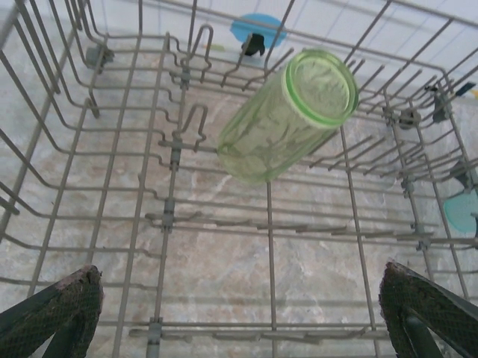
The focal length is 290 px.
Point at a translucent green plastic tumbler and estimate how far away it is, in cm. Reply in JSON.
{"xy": [308, 100], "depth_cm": 20.8}
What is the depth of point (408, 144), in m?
0.476
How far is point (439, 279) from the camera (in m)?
0.382
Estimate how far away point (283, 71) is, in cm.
21.1
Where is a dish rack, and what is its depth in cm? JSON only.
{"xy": [116, 186], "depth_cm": 32.9}
